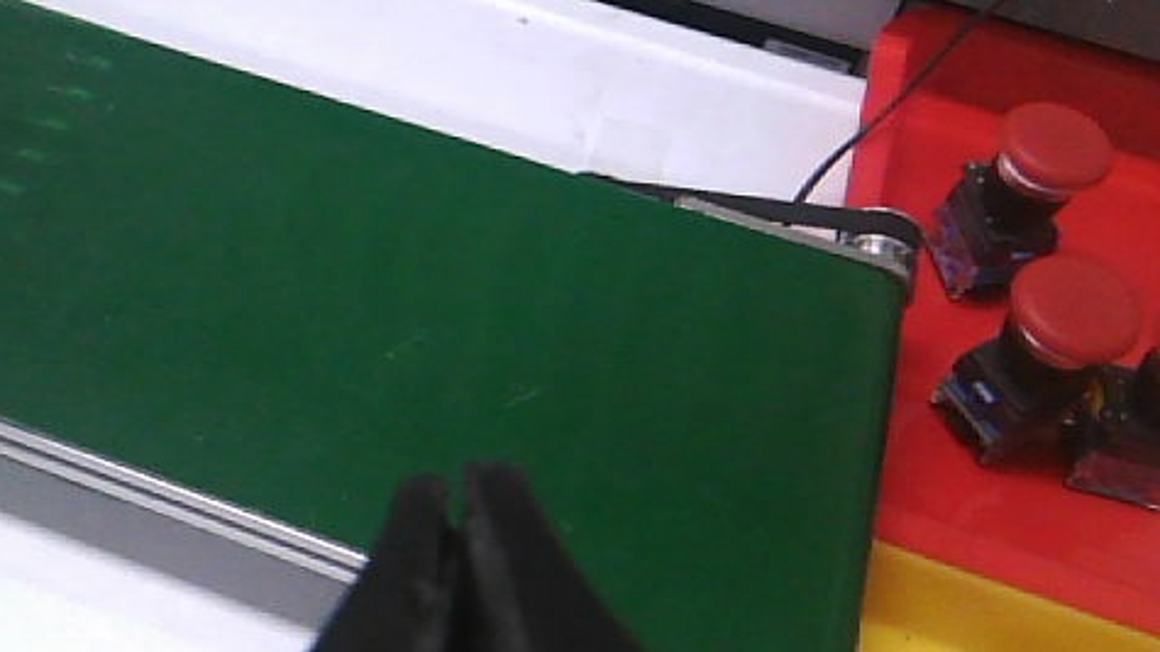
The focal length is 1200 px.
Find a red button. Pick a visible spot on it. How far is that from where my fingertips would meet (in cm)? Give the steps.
Where the fingertips would meet: pixel (479, 568), depth: about 11.7 cm
Red button: pixel (1073, 308), depth: about 36.8 cm
Forward = object depth - fingertip depth = 36.8 - 11.7 = 25.1 cm
Right of the fingertips: about 18.7 cm
Down from the fingertips: about -1.1 cm
Total distance = sqrt(forward^2 + right^2 + down^2) = sqrt(25.1^2 + 18.7^2 + (-1.1)^2) = 31.3 cm
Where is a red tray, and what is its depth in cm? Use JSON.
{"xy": [1149, 570], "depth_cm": 39.9}
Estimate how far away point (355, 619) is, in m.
0.09
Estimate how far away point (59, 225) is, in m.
0.37
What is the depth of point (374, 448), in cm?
33.2
